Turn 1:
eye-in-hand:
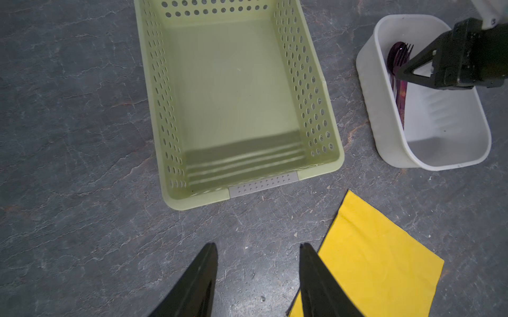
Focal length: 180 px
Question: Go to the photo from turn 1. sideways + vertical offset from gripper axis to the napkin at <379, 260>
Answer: 19.6 cm right / 18.2 cm down

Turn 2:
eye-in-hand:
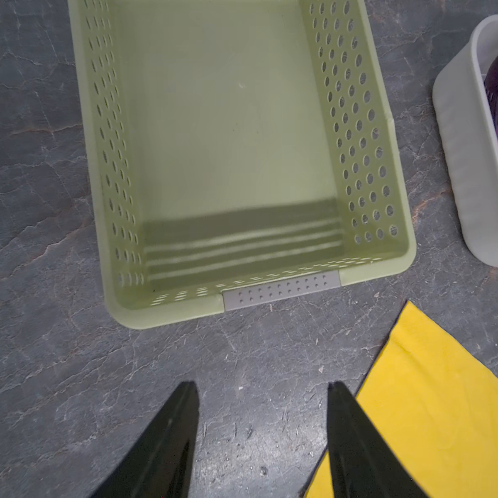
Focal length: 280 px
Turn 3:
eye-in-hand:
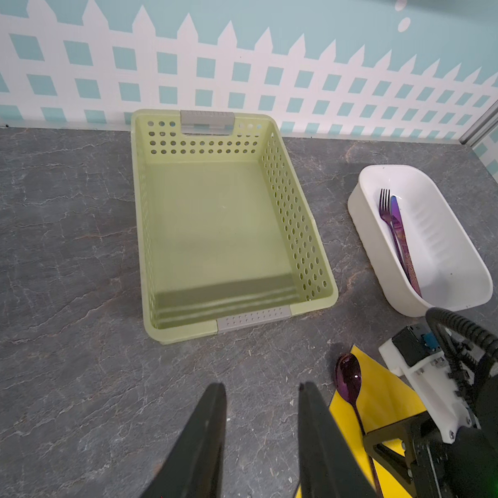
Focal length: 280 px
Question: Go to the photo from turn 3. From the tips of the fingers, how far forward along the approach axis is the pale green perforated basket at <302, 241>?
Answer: Approximately 28.0 cm

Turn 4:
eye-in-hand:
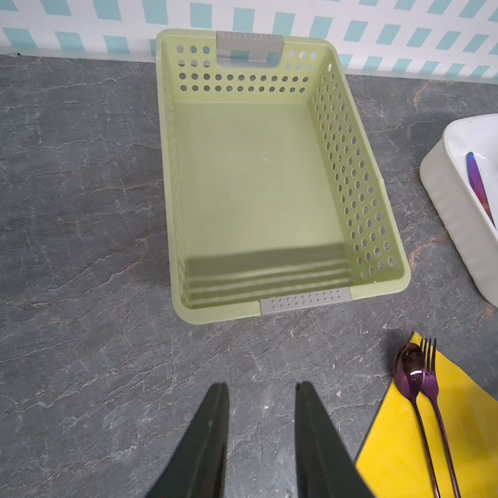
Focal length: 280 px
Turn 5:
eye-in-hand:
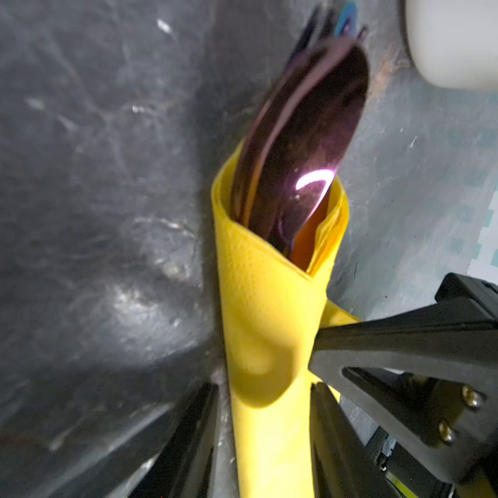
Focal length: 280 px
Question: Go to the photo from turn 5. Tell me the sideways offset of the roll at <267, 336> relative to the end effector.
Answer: 0.3 cm right

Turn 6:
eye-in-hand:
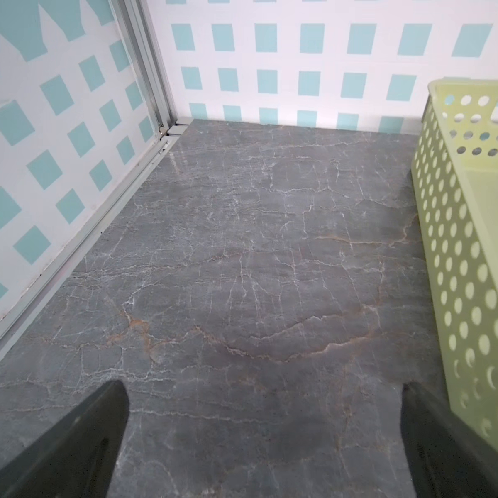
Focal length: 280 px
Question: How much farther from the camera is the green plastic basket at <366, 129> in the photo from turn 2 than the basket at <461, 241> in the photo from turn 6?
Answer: 6.7 cm

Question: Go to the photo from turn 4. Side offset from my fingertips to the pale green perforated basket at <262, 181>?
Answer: 0.6 cm right

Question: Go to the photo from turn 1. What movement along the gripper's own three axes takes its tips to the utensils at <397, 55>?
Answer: 27.2 cm right / 9.3 cm up / 31.7 cm forward

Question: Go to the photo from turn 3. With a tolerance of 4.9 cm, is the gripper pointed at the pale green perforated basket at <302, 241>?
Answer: No

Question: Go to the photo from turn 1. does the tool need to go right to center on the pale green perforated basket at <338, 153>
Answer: Yes

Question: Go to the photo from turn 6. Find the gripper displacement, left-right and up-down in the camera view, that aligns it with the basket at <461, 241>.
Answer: 12.1 cm right / 1.3 cm up

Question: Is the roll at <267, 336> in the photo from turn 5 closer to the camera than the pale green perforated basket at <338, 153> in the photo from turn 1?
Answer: Yes

